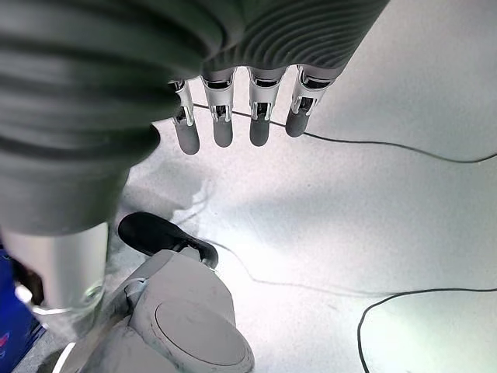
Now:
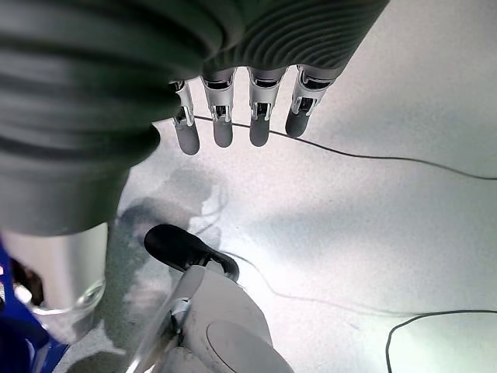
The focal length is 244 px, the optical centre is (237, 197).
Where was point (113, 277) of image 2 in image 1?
hidden
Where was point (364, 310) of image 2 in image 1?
[341, 291]
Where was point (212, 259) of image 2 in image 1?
[189, 245]
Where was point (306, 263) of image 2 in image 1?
[285, 247]
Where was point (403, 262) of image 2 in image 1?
[379, 244]
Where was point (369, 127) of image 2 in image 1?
[347, 110]
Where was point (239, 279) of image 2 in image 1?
[217, 265]
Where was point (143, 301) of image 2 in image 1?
hidden
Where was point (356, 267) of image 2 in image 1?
[334, 250]
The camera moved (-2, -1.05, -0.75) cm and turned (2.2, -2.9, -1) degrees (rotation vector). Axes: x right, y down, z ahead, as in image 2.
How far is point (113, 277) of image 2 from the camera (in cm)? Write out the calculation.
Match in image 1: hidden, so can't triangulate
Depth ~ 48.5 cm
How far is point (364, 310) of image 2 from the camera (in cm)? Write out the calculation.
Match in image 1: (341, 291)
Lens distortion: small
Corrected for the turn = (341, 291) rotated by (-2.2, 2.9, 1) degrees = (356, 306)
Parallax in x = 356 - 364 = -8 px, too small to triangulate
Depth ~ 53.6 cm
